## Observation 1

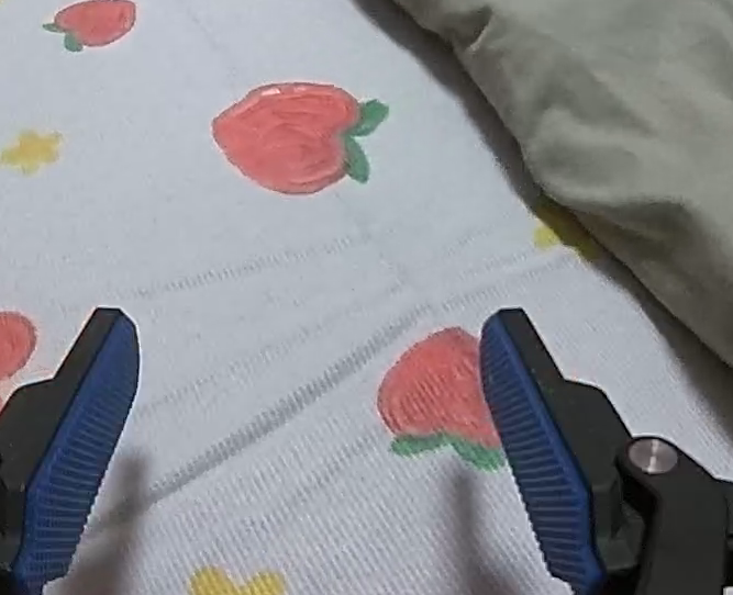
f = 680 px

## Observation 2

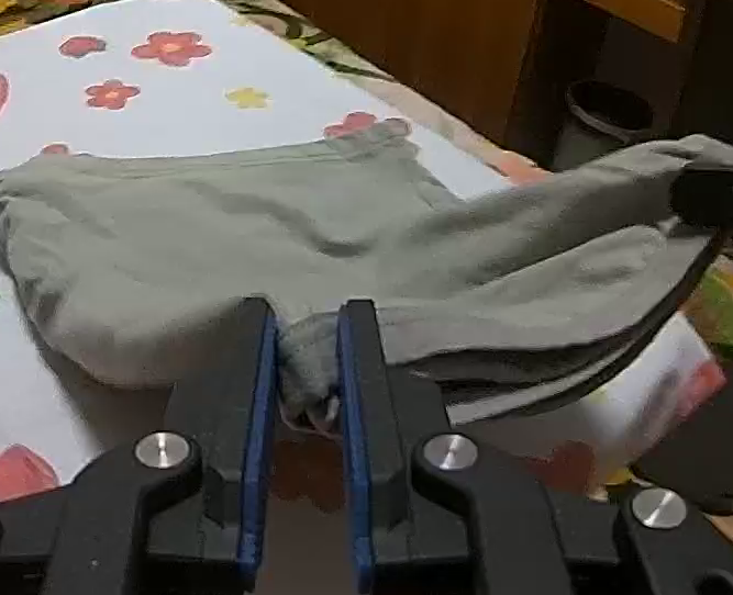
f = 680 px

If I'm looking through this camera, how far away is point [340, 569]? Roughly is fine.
Around 216 mm.
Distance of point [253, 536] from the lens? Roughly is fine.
Around 75 mm.
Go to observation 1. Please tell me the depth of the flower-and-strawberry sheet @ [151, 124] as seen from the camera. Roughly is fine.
Around 190 mm.
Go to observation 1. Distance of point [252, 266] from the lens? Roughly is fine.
Around 166 mm.
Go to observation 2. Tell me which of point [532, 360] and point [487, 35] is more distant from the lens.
Point [487, 35].
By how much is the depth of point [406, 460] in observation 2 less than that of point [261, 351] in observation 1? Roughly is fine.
67 mm.
